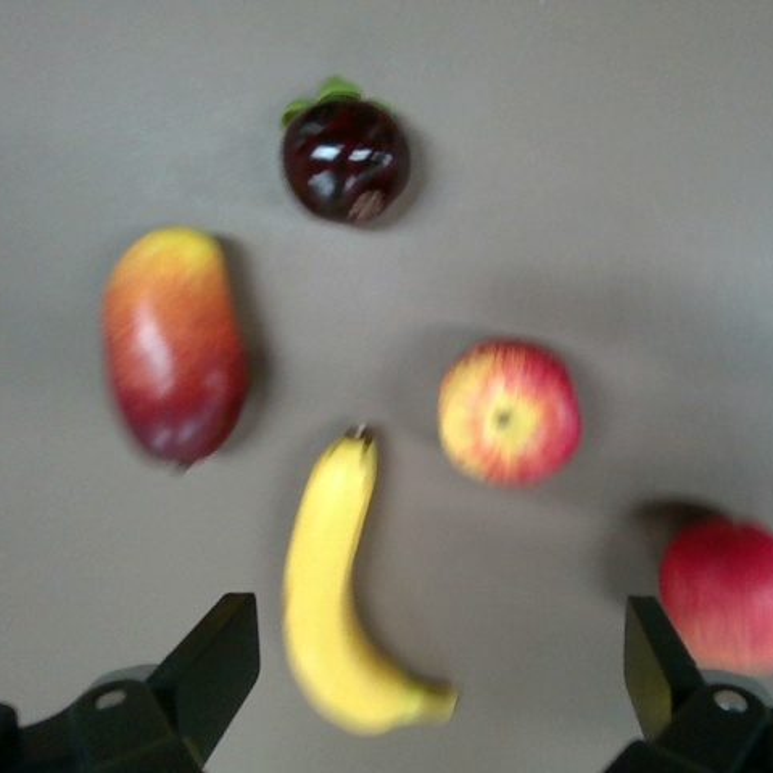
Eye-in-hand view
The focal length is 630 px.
Pretend the robot grabs the apple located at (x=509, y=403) and brings it to the banana. Does the gripper carry it left or right in the frame?
Answer:
left
Compared with the dark round fruit located at (x=343, y=145), which side is the apple on in the image, left or right?
Answer:
right
vertically in the picture, does the banana go down or up to reach the dark round fruit located at (x=343, y=145)?
Answer:
up
With this view, which vertical direction should the gripper go to avoid bumping into the apple?
Answer:
down
